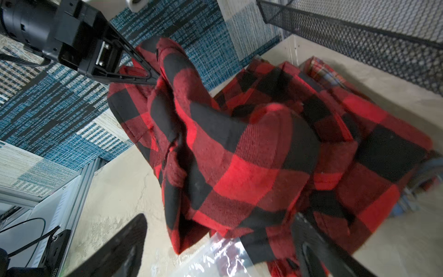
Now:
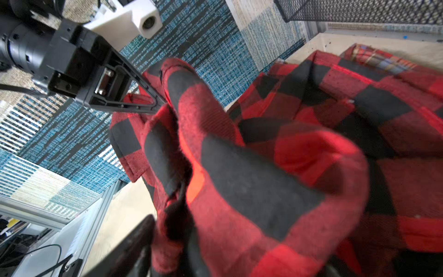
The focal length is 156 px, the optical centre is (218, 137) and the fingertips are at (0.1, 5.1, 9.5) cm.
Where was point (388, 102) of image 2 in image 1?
[321, 108]
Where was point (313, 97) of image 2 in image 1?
[280, 97]
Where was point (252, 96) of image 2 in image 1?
[235, 89]
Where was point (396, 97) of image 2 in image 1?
[325, 105]
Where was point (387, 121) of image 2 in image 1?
[318, 120]
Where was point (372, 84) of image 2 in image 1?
[315, 94]
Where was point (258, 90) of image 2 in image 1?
[239, 84]
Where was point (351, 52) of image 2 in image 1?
[309, 62]
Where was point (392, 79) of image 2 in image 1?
[326, 92]
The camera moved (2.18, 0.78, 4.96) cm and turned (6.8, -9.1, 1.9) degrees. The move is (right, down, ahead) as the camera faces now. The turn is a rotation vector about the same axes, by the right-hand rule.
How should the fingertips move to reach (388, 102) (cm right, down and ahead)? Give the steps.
In image 1: (321, 108)
Lens distortion: small
With the camera's turn undone = (321, 108) rotated by (-6.8, 9.1, -1.9) degrees = (358, 120)
Parallax in x = 358 - 388 = -30 px
Pixels from centre = 358 - 218 = 140 px
Depth = (focal length * move right - pixels from centre * move ahead) / parallax = (156 * 2.18 - 140 * 4.96) / (-30) = (340.08 - 694.4) / (-30) = -354.32 / (-30) = 11.8 cm
Right of the camera ~ 12.9 cm
Down from the camera ~ -2.5 cm
From the fingertips = (right, down, depth) - fingertips = (12.9, -2.5, 11.8) - (0.1, 5.1, 9.5) = (12.8, -7.6, 2.3) cm
Between the fingers? no
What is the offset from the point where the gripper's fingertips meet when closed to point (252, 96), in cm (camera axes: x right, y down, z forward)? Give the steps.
In image 1: (235, 89)
Lens distortion: small
With the camera's turn undone = (235, 89) rotated by (-6.8, 9.1, -1.9) degrees = (259, 107)
Parallax in y = 107 - 96 = 11 px
Pixels from centre = 107 - 137 = -30 px
Depth = (focal length * move down - pixels from centre * move ahead) / parallax = (156 * 0.78 - (-30) * 4.96) / 11 = (121.68 - (-148.8)) / 11 = 270.48 / 11 = 24.6 cm
Right of the camera ~ 5.4 cm
Down from the camera ~ -6.0 cm
From the fingertips = (right, down, depth) - fingertips = (5.4, -6.0, 24.6) - (0.1, 5.1, 9.5) = (5.3, -11.1, 15.1) cm
Between the fingers? no
